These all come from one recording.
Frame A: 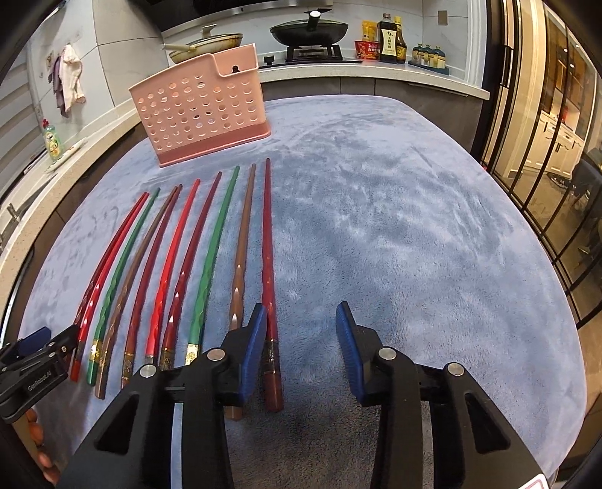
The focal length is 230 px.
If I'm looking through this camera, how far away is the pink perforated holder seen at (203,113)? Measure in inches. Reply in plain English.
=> Looks like 10.0in.
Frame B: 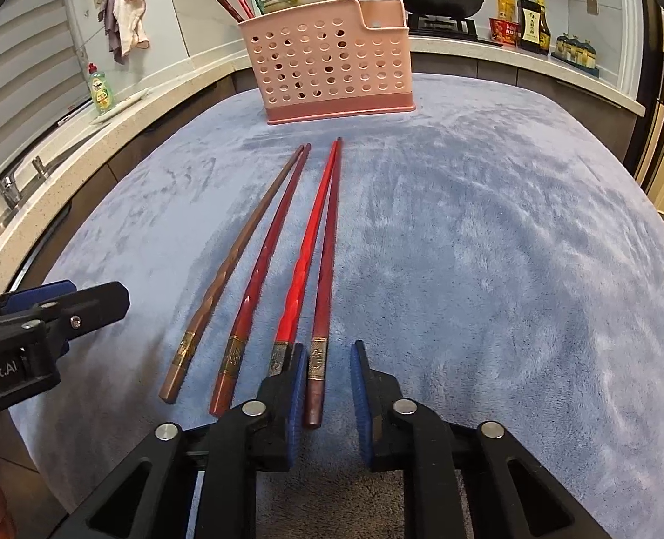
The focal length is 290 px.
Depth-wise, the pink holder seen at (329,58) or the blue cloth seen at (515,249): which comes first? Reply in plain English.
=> The blue cloth is nearer.
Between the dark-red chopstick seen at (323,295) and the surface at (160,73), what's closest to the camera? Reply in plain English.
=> Pretty sure it's the dark-red chopstick seen at (323,295).
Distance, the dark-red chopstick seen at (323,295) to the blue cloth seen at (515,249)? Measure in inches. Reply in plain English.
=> Looks like 4.5in.
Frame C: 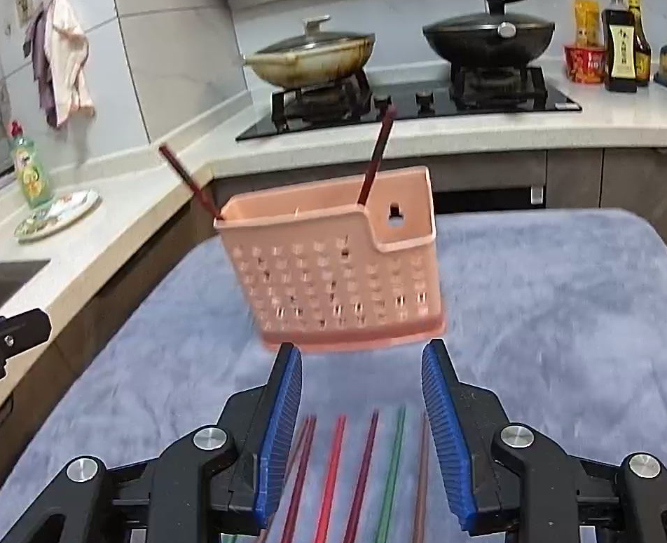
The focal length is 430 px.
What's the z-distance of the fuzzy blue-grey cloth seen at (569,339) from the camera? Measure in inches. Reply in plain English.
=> Roughly 13.7in from the viewpoint.
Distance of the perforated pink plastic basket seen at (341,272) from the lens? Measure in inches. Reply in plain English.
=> 14.5in or so.
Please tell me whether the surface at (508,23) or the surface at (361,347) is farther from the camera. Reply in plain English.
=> Farther: the surface at (508,23)
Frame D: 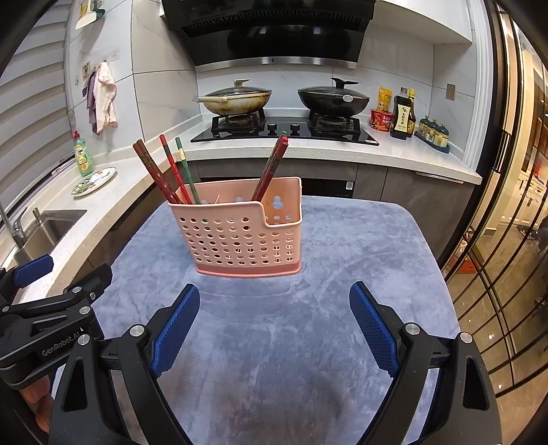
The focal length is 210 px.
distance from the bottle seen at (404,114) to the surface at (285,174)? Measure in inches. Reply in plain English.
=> Around 26.5in.
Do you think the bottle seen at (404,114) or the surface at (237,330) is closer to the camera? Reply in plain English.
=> The surface at (237,330).
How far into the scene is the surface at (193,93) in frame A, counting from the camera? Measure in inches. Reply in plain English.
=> It's about 8.9in away.
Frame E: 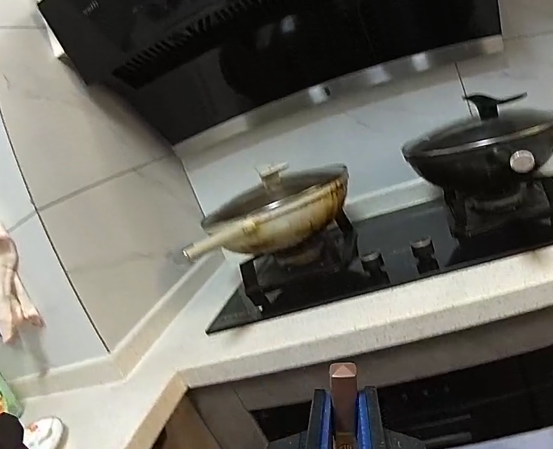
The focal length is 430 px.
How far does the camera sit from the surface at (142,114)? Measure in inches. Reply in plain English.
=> Looks like 42.6in.
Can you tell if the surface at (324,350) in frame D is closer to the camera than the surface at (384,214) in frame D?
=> yep
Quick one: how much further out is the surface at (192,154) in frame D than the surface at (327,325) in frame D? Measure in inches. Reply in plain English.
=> The surface at (192,154) in frame D sits 17.0in further back.
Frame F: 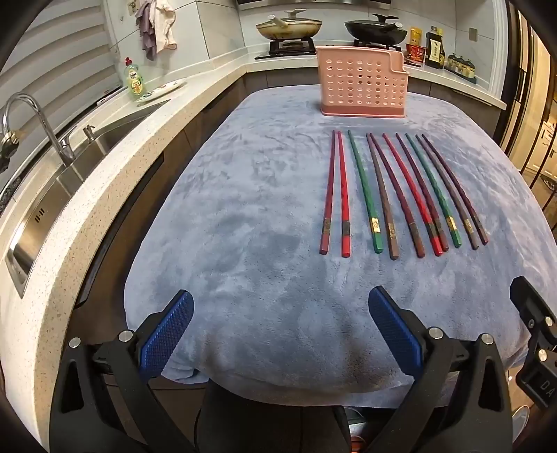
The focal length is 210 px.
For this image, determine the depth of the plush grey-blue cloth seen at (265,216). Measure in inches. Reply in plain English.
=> It's about 9.3in away.
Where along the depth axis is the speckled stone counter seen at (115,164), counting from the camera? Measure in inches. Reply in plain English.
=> 10.0in from the camera.
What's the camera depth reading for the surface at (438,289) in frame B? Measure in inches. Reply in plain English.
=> The camera is 5.4in from the surface at (438,289) in frame B.
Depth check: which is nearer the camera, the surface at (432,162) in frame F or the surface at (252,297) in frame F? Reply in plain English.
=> The surface at (252,297) in frame F is nearer.
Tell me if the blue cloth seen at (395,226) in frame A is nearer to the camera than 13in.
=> yep
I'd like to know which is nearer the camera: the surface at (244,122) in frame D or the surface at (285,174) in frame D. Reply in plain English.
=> Looks like the surface at (285,174) in frame D.
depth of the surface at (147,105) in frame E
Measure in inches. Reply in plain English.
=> Close to 41.9in.
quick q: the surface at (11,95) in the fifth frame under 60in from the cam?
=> yep
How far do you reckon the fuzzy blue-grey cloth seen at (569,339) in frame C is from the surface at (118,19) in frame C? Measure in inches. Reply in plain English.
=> approx 38.3in
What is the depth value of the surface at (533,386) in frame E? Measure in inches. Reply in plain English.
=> Close to 22.6in.
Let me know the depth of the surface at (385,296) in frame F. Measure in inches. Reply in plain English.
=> 3.8in or so.
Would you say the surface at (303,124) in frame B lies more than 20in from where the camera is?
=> nope
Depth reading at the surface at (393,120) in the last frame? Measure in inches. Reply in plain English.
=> Close to 13.9in.
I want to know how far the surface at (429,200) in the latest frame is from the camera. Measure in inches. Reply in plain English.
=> It's about 8.4in away.
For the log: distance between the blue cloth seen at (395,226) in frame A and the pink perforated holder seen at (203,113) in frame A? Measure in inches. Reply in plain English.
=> roughly 10.9in
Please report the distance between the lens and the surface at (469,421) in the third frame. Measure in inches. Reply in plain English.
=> 3.3in, roughly.
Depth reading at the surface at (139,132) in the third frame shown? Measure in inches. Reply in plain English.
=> Roughly 34.2in from the viewpoint.
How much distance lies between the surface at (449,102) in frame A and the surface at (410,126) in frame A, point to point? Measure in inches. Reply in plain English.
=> Somewhere around 25.0in.
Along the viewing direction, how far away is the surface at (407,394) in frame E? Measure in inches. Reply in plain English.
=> 25.0in.
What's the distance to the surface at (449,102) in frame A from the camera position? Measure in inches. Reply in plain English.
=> Around 24.5in.
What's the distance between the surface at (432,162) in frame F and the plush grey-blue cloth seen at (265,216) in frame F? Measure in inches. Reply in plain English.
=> It's about 10.6in.
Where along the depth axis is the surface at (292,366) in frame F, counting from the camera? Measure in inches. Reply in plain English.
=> That's 5.5in.
